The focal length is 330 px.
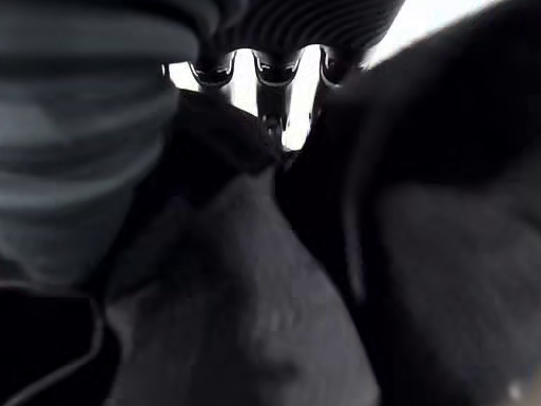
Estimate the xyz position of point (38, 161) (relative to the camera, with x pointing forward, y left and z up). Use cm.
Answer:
(4.8, 3.5, 0.6)

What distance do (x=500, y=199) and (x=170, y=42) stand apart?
0.196 feet

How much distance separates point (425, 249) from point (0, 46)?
0.225ft

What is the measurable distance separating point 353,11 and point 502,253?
0.075 meters

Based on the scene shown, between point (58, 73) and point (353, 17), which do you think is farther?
point (353, 17)

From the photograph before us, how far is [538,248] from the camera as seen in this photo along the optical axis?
0.060 metres

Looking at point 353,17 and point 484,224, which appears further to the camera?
point 353,17

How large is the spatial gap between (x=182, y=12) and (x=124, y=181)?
0.027 m

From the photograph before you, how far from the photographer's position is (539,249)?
2.35 inches

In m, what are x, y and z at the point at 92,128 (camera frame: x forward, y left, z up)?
(0.046, 0.025, 0.011)

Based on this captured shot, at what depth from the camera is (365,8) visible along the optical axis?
0.325 ft

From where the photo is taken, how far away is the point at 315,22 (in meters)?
0.098

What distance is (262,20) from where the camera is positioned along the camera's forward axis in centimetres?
9.5

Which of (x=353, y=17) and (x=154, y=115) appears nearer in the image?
(x=154, y=115)

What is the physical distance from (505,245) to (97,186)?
7.0cm

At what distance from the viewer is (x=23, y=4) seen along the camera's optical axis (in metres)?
0.034

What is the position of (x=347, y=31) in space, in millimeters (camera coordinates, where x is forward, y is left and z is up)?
(105, -22, 50)

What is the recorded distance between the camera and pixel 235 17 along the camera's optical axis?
64mm

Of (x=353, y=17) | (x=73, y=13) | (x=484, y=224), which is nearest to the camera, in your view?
(x=73, y=13)

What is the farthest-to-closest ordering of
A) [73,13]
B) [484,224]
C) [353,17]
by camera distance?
[353,17] > [484,224] > [73,13]

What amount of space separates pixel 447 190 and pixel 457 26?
0.027 m

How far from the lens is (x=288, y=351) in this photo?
5.6 cm

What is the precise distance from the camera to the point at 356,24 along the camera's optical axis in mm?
104
